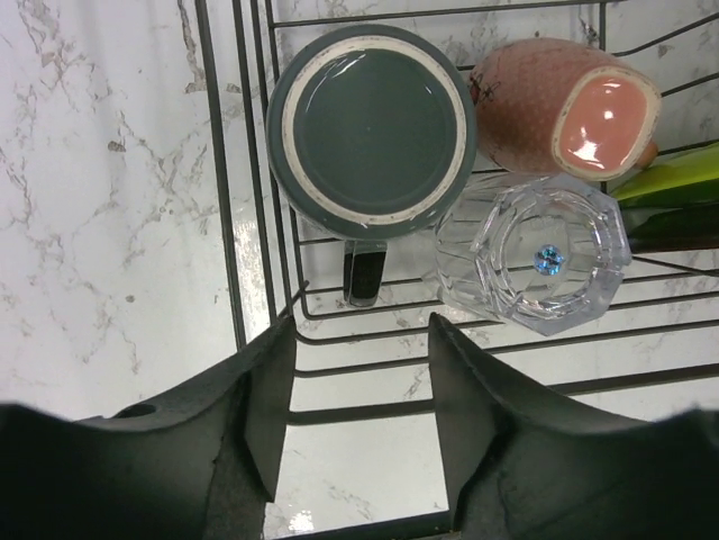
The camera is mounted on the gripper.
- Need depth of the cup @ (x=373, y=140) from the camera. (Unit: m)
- about 0.168 metres
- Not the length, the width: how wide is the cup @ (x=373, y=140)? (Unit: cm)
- about 8.0 centimetres
